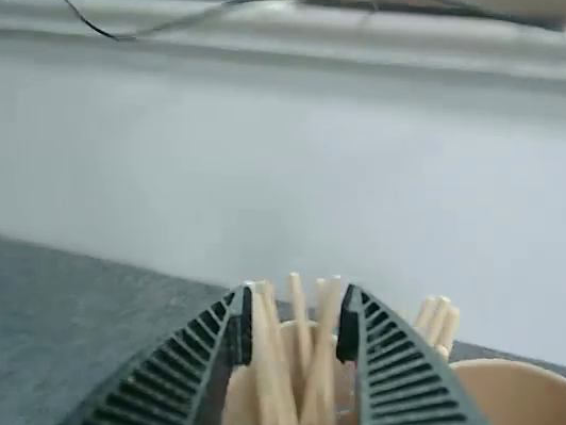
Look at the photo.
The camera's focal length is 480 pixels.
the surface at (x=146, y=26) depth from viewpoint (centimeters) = 32.7
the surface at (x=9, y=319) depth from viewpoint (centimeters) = 44.5
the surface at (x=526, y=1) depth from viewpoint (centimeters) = 25.1
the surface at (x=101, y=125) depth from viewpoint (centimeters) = 43.3
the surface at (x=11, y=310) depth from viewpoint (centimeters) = 45.4
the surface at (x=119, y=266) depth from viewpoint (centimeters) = 51.5
